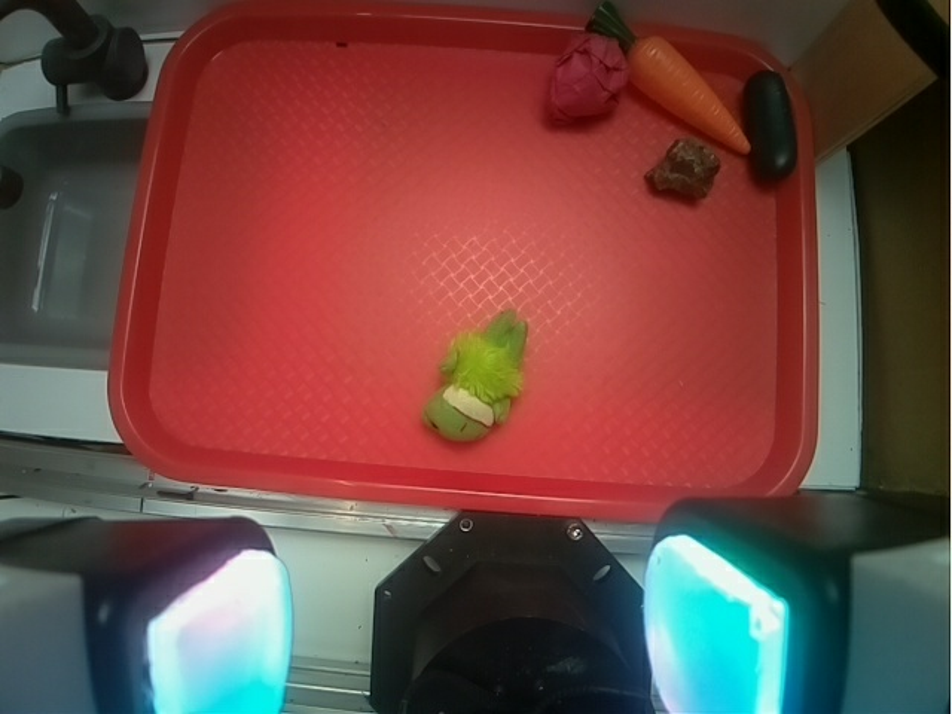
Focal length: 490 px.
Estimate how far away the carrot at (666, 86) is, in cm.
29.2
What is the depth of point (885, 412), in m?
0.271
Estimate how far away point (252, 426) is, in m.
0.294
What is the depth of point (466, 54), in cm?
31.2
